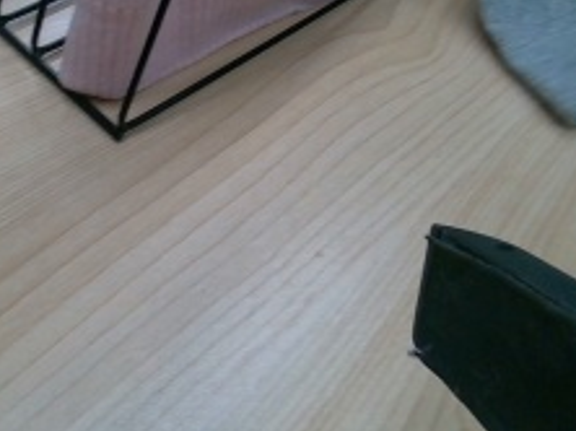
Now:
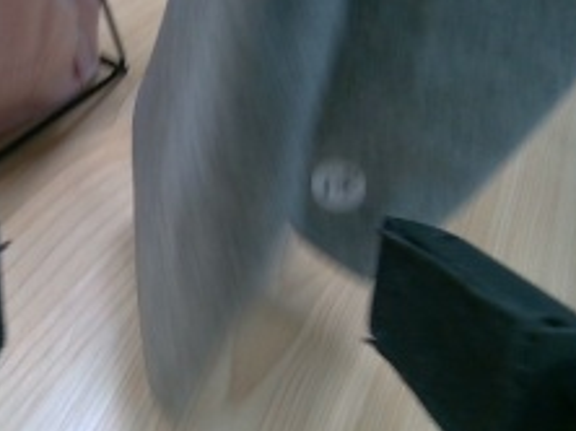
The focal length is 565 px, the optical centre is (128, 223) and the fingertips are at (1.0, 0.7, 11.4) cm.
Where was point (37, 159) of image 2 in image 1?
[305, 54]
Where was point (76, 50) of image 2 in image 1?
out of view
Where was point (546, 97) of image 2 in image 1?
out of view
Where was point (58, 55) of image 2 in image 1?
out of view
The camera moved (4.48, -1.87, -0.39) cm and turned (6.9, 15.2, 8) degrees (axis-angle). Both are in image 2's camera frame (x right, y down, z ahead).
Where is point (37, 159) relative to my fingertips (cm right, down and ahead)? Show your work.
In image 1: (305, 54)
Lens distortion: small
Corrected for the turn = (305, 54) rotated by (-6.9, -15.2, -8) degrees = (129, 120)
Disparity in x = 129 - 37 = 92 px
Pixels from centre = 129 - 128 = 1 px
Depth = (focal length × move right - pixels from centre × move ahead) / disparity = (565 × 4.48 - 1 × (-0.39)) / 92 = (2531.2 - (-0.39)) / 92 = 2531.59 / 92 = 27.5 cm
Right of the camera = (x - centre x) × depth / focal length = (37 - 128) × 27.5 / 565 = -4.4 cm
Down from the camera = (y - centre y) × depth / focal length = (159 - 223) × 27.5 / 565 = -3.1 cm
From the fingertips = (right, down, depth) - fingertips = (-4.4, -3.1, 27.5) - (1.0, 0.7, 11.4) = (-5.4, -3.8, 16.1) cm
Would closing now pinch that exact spot? no
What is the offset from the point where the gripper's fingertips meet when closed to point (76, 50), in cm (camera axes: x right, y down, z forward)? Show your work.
In image 1: out of view, so can't triangulate
Depth ≈ 29.0 cm
Right of the camera = (x - centre x) × depth / focal length = (76 - 128) × 29.0 / 565 = -2.7 cm
Down from the camera = (y - centre y) × depth / focal length = (50 - 223) × 29.0 / 565 = -8.9 cm
From the fingertips = (right, down, depth) - fingertips = (-2.7, -8.9, 29.0) - (1.0, 0.7, 11.4) = (-3.7, -9.6, 17.6) cm
Would closing now pinch that exact spot? no
